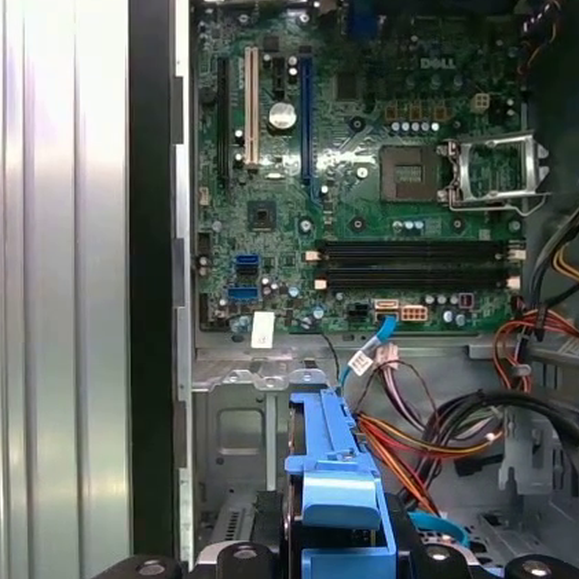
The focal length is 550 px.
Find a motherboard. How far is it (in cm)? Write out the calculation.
Position in the image: (334, 116)
Edges: (358, 15), (358, 330)
Span in pixels = 330 - 15 = 315 px
Physical span ≈ 23.0 cm
Depth = focal length * physical span / span in pixels = 550 * 23.0 / 315 = 40.2 cm
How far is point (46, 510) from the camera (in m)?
0.423
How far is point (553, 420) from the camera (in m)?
0.329
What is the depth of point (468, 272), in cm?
40.3
